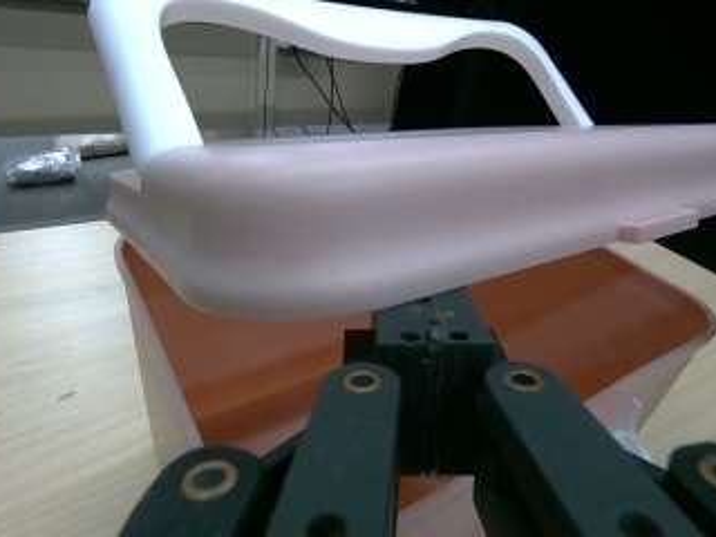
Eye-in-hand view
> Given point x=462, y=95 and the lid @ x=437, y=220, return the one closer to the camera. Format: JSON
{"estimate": "lid @ x=437, y=220"}
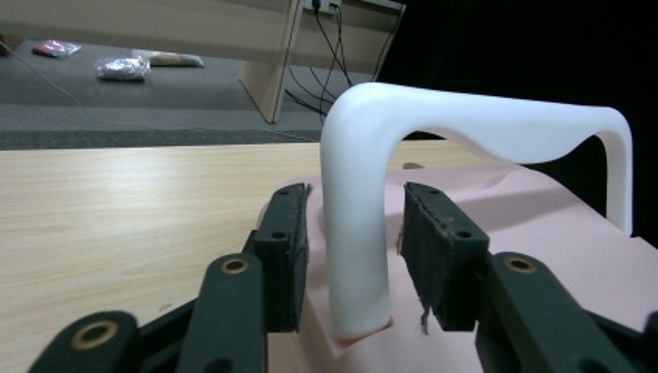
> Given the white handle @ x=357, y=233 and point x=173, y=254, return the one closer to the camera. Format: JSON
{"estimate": "white handle @ x=357, y=233"}
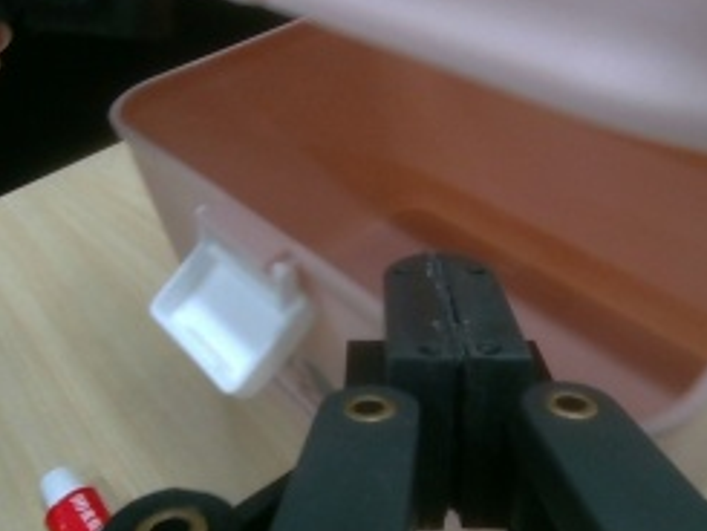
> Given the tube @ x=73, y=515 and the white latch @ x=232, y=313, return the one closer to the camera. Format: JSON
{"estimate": "white latch"}
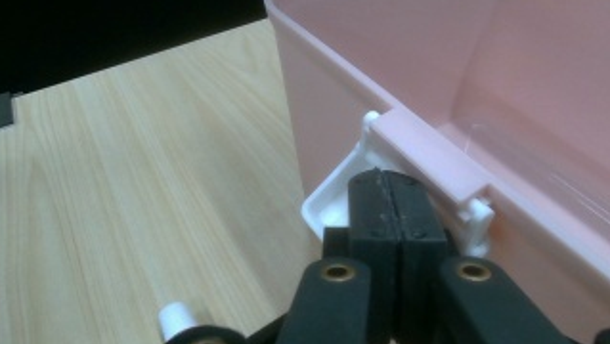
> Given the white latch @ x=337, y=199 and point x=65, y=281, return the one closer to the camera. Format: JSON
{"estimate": "white latch @ x=337, y=199"}
